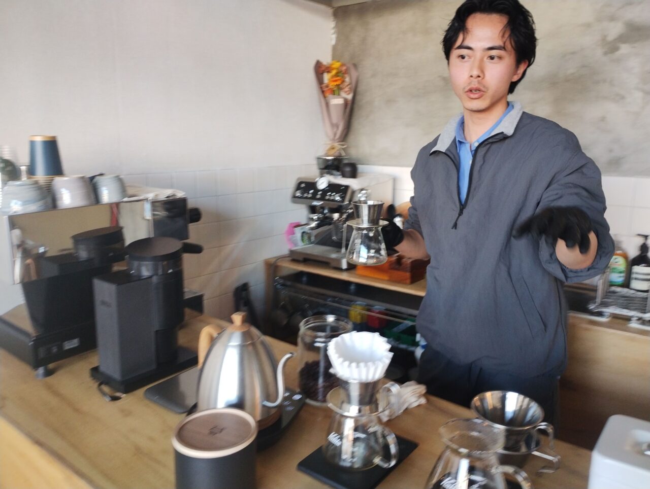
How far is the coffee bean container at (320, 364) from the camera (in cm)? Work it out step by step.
Edges: (332, 315), (308, 402)
True size ~ 19.2 cm
Size in pixels = sqrt((332 - 308)**2 + (402 - 315)**2) = 90 px
Focal length ~ 530 px
Depth = focal length * true size / size in pixels = 530 * 19.2 / 90 = 113.1 cm
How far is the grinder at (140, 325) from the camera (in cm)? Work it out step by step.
Edges: (148, 237), (148, 384)
True size ~ 34.2 cm
Size in pixels = 384 - 237 = 147 px
Depth = focal length * true size / size in pixels = 530 * 34.2 / 147 = 123.3 cm
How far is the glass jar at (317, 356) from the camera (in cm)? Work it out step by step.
Edges: (332, 314), (307, 401)
True size ~ 19.2 cm
Size in pixels = sqrt((332 - 307)**2 + (401 - 314)**2) = 91 px
Depth = focal length * true size / size in pixels = 530 * 19.2 / 91 = 111.8 cm
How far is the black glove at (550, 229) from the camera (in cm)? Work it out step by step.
Edges: (516, 228), (589, 246)
True size ~ 13.2 cm
Size in pixels = sqrt((589 - 516)**2 + (246 - 228)**2) = 75 px
Depth = focal length * true size / size in pixels = 530 * 13.2 / 75 = 93.3 cm
